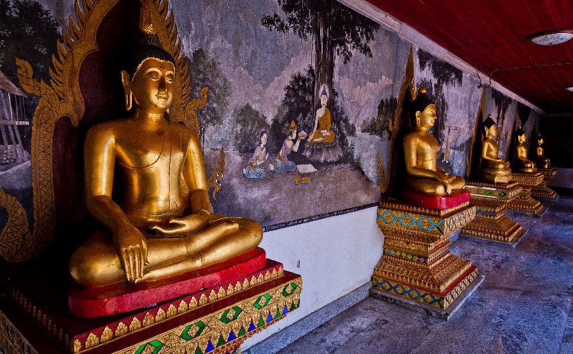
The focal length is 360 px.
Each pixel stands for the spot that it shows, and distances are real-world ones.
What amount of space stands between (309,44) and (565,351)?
316cm

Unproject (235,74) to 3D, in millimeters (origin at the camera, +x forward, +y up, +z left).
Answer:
(2348, 660, 332)

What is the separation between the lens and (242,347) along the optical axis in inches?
101

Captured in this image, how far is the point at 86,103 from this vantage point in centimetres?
174

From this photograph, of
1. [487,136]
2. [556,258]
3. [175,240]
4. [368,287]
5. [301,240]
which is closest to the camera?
[175,240]

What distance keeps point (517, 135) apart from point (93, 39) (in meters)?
10.2

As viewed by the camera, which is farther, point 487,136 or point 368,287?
point 487,136

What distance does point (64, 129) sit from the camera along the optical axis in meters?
1.67

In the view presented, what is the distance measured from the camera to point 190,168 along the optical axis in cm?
191

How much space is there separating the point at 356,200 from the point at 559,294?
2.58 metres

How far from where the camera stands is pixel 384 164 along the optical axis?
13.3 feet

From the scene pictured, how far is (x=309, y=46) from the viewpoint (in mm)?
2855

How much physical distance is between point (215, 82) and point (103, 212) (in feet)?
3.61

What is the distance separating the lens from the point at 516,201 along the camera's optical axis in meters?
8.79

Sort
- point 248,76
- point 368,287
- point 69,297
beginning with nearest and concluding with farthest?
point 69,297 < point 248,76 < point 368,287

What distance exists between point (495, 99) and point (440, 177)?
16.9 ft

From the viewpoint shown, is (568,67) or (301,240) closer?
(301,240)

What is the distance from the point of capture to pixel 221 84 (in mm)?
2279

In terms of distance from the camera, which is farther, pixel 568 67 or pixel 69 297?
pixel 568 67

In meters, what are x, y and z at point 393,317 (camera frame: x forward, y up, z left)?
(3.49, -1.35, -1.03)

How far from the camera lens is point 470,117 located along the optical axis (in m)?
6.51

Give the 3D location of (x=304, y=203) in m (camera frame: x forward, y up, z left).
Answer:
(2.95, -0.22, -0.15)

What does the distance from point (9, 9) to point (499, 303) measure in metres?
4.51
